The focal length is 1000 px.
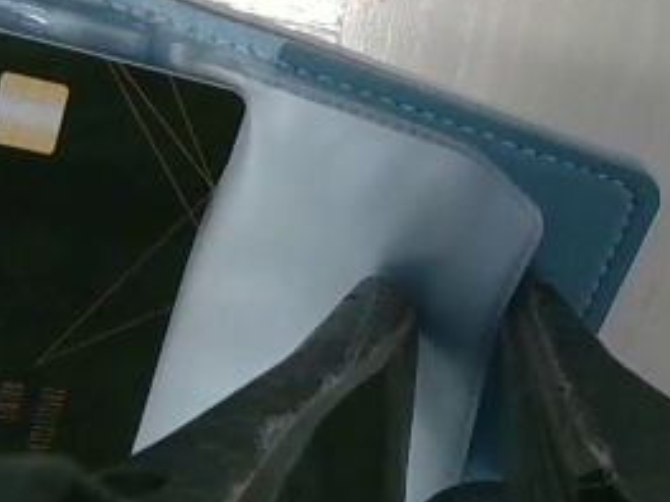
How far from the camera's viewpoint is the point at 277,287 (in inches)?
6.20

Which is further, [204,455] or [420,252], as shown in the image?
[420,252]

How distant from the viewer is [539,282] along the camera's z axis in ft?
0.449

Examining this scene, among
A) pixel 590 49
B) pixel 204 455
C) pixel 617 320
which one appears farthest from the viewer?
pixel 617 320

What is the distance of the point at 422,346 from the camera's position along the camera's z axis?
0.156 m

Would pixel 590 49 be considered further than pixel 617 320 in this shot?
No

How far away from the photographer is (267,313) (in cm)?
16.0

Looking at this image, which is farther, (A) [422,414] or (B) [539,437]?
(A) [422,414]

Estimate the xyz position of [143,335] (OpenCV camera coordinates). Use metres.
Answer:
(-0.029, 0.013, 0.162)

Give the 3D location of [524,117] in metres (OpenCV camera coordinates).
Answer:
(0.028, -0.019, 0.142)

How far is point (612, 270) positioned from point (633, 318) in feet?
0.033

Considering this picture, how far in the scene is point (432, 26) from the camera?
0.452ft

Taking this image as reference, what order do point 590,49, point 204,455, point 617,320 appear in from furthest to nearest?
1. point 617,320
2. point 590,49
3. point 204,455

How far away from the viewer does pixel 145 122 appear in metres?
0.144

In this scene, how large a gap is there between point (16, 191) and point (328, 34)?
0.164 ft

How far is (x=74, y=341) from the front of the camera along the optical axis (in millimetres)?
162

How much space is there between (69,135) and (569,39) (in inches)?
2.82

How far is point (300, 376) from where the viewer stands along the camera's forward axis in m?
0.102

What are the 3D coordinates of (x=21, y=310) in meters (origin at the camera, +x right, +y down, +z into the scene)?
(-0.046, 0.009, 0.159)

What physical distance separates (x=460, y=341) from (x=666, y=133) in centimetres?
4.4

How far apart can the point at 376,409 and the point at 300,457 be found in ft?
0.068

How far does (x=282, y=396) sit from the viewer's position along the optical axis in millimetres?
97

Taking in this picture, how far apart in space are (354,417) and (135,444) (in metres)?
0.089
